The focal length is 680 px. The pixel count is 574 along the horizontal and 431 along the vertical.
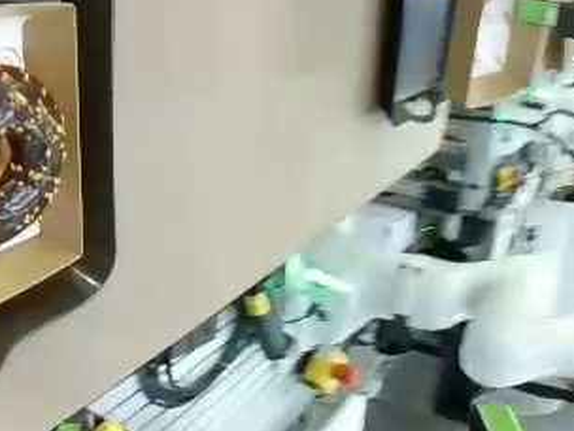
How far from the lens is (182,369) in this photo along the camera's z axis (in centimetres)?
84.4

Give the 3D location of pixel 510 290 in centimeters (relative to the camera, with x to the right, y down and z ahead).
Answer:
(33.3, 11.2, 97.8)

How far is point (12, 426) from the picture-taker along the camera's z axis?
15.65 inches

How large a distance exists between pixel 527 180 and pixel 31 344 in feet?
9.021

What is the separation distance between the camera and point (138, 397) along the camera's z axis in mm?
768

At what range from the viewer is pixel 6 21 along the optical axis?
31.9 centimetres

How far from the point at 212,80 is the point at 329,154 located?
25.1 centimetres

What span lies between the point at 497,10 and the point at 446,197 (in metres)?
2.140

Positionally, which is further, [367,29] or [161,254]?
[367,29]

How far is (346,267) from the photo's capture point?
1087 millimetres

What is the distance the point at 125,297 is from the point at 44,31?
0.215 metres

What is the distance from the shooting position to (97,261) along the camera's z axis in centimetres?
41.2

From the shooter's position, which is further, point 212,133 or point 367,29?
point 367,29

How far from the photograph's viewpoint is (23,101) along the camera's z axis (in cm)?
30.4

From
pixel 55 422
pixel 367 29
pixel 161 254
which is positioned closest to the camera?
pixel 55 422

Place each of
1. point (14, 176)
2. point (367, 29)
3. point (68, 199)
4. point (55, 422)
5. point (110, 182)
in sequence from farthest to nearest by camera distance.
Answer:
1. point (367, 29)
2. point (55, 422)
3. point (110, 182)
4. point (68, 199)
5. point (14, 176)

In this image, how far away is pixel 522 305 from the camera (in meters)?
0.950

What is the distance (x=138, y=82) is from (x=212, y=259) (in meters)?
0.188

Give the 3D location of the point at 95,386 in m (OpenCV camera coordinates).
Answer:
(-0.138, 0.123, 0.469)

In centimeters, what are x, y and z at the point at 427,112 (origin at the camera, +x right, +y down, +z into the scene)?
(19.9, -14.6, 94.7)

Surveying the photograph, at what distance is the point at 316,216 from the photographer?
74.9 centimetres

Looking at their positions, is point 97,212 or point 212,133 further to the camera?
point 212,133

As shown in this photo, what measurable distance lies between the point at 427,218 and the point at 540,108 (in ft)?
2.536
